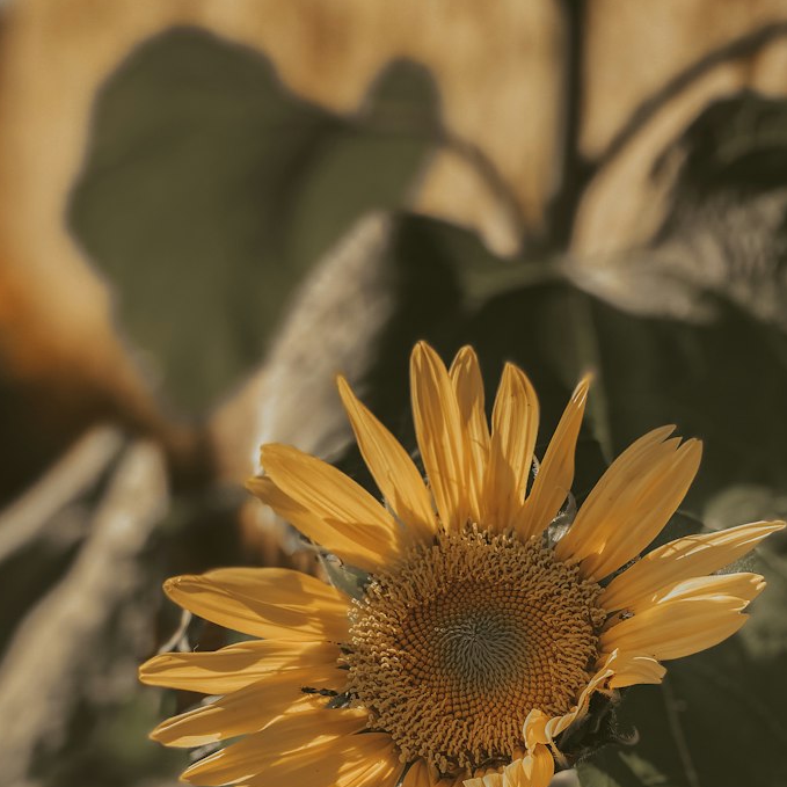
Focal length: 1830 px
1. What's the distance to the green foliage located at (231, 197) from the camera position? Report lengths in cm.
It's 62.6 cm away.
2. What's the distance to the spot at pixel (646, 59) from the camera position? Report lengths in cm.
It's 74.6 cm away.
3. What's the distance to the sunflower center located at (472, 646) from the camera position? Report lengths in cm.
It's 39.1 cm away.
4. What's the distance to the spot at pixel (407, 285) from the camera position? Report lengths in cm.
It's 47.2 cm away.
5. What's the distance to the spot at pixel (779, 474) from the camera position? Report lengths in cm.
It's 44.7 cm away.
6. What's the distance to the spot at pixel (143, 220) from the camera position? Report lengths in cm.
It's 62.9 cm away.
